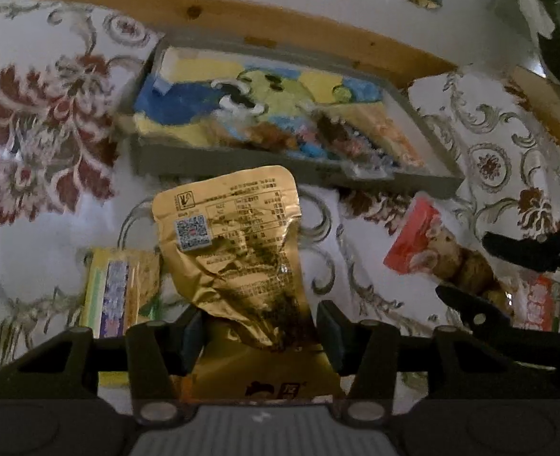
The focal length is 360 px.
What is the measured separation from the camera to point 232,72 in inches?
17.81

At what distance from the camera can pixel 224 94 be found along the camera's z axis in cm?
41.0

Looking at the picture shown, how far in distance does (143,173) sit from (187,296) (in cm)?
20.0

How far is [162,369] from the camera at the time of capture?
2.97 inches

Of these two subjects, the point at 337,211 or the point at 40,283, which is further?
the point at 337,211

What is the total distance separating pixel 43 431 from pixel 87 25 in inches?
15.82

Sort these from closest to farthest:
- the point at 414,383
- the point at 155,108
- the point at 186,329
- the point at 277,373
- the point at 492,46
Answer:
the point at 186,329, the point at 277,373, the point at 414,383, the point at 155,108, the point at 492,46

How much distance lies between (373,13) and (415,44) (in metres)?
0.113

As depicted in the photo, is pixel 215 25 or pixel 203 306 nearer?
pixel 203 306

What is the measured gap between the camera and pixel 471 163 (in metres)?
0.424

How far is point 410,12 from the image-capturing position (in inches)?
21.50

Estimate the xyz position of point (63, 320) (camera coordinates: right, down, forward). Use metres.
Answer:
(-0.145, 0.063, 0.199)

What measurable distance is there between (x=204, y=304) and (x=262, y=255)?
3.1 cm

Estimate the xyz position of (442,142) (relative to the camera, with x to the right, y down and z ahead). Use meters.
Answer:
(0.226, -0.117, 0.443)

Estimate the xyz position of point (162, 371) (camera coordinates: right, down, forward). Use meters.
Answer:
(-0.027, 0.034, 0.074)

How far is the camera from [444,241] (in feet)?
0.679

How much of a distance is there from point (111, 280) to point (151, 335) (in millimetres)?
159

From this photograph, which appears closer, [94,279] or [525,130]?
[94,279]

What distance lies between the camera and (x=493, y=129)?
0.427m

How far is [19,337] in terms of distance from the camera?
16.2 cm

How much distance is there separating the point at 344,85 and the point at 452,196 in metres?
0.245

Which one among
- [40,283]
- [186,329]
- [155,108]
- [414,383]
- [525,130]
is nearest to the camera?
[186,329]

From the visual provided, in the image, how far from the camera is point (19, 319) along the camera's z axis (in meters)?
0.173
